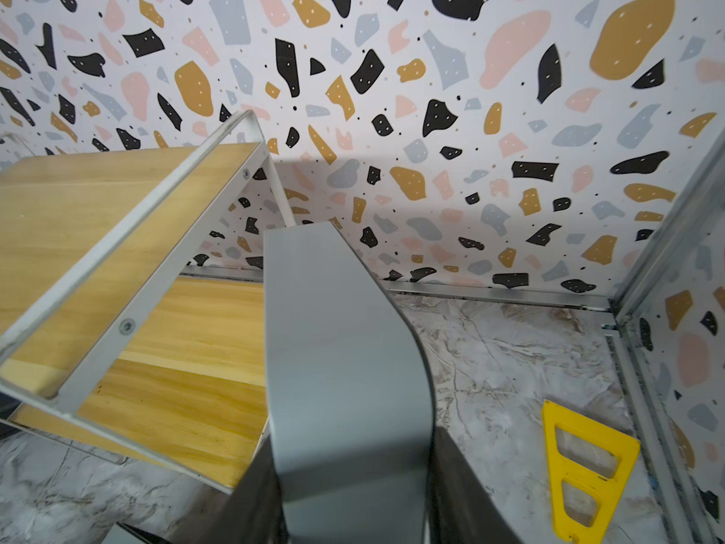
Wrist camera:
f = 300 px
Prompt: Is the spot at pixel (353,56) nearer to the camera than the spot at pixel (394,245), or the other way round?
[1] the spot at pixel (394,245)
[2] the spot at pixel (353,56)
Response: 2

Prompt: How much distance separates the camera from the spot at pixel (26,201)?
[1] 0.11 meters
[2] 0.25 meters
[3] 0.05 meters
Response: 2

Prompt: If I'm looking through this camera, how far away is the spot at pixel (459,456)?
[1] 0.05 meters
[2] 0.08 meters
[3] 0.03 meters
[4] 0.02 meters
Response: 2

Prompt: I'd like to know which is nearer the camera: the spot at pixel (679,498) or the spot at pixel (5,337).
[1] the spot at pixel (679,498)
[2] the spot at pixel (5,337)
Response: 2

